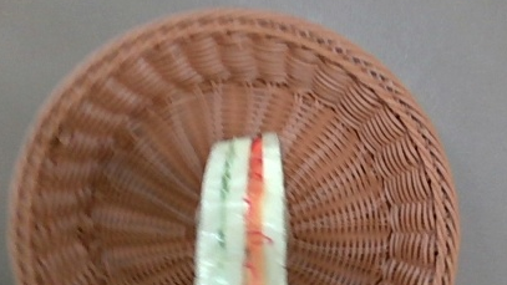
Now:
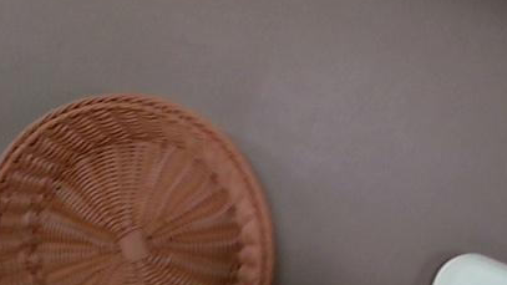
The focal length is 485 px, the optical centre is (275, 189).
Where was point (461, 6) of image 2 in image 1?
out of view
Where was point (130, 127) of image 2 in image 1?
[264, 64]
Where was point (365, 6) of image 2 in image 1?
out of view
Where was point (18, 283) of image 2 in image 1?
[66, 259]
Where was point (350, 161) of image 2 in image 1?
out of view
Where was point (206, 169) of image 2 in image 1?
[359, 145]
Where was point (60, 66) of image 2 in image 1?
out of view
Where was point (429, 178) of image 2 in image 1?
out of view
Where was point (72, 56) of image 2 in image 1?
out of view
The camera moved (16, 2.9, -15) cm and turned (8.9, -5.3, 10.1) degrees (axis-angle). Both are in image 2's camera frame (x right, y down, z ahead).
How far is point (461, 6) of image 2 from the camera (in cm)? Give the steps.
Same point in image 1: out of view, so can't triangulate
Estimated depth ≈ 47.5 cm
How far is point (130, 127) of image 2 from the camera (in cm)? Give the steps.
Same point in image 1: (264, 64)
Lens distortion: small
With the camera's turn undone = (264, 64) rotated by (-8.9, 5.3, -10.1) degrees = (294, 141)
Parallax in x = 294 - 130 = 164 px
Pixels from centre = 294 - 275 = 19 px
Depth = (focal length × move right - pixels from centre × move ahead) / parallax = (485 × 16 - 19 × (-15)) / 164 = (7760 - (-285)) / 164 = 8045 / 164 = 49.1 cm
